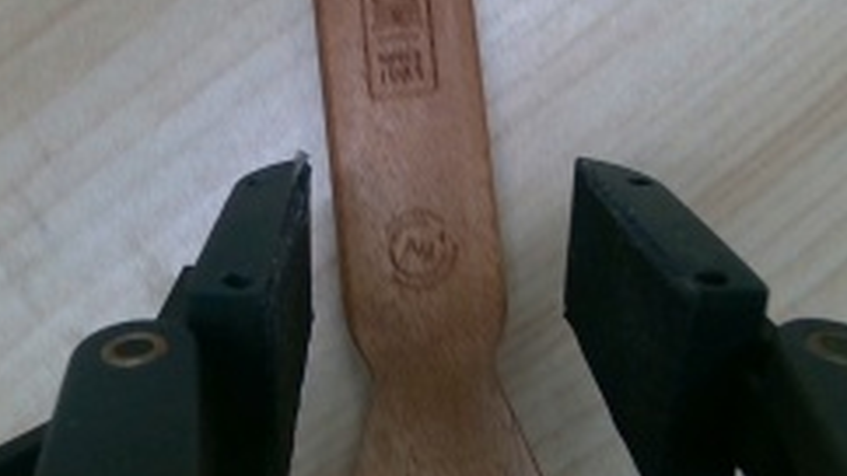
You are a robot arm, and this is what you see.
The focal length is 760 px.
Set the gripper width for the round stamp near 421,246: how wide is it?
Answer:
1.0 centimetres
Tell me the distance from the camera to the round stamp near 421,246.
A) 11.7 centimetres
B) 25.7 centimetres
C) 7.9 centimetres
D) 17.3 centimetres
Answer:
A
